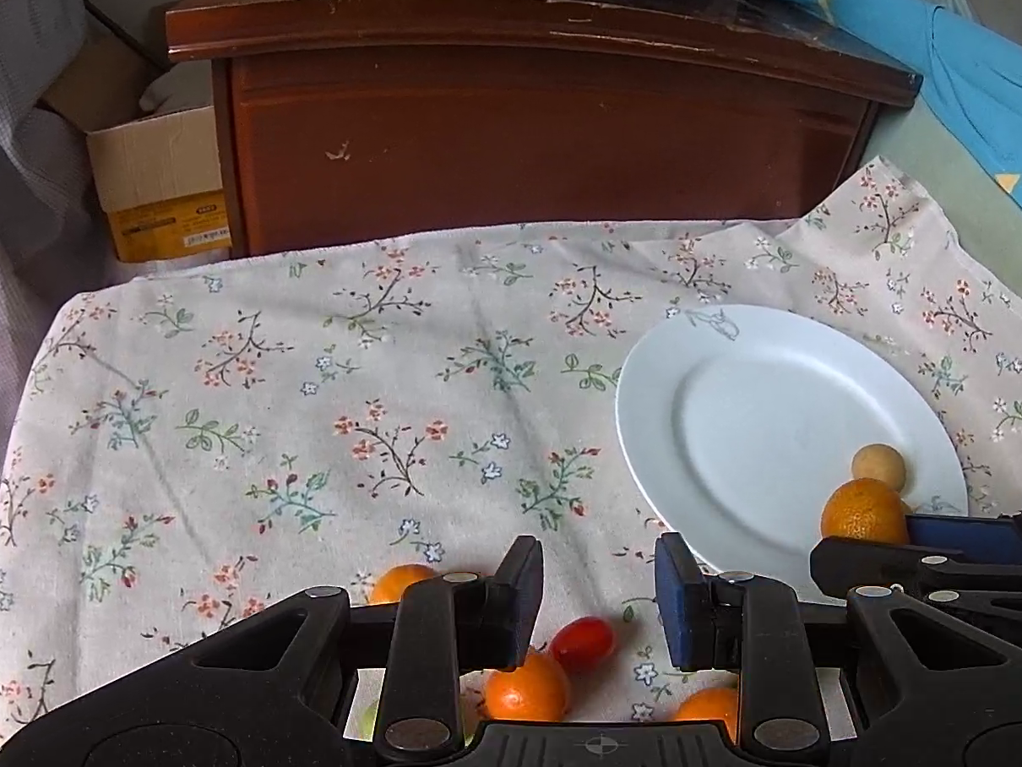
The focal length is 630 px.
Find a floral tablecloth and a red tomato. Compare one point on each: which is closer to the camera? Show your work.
Floral tablecloth: pixel (348, 406), depth ~ 29.2 cm
Red tomato: pixel (581, 644), depth ~ 22.1 cm
Depths: 22.1 < 29.2
Answer: red tomato
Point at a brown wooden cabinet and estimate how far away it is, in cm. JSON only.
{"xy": [551, 111], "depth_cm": 35.1}
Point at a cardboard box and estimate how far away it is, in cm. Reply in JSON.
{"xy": [154, 177], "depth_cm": 38.1}
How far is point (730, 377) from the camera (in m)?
0.353
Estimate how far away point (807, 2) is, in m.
0.482
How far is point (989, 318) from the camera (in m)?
0.362
